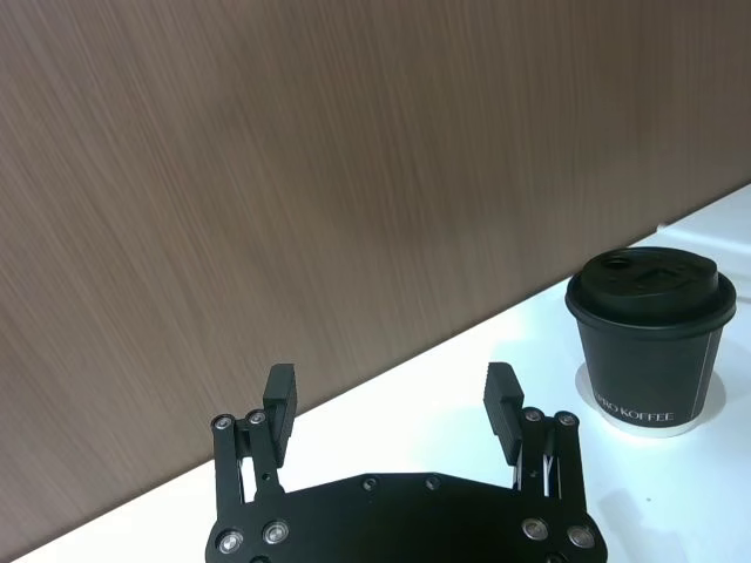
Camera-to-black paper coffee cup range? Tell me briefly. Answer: Close to 10.0 in.
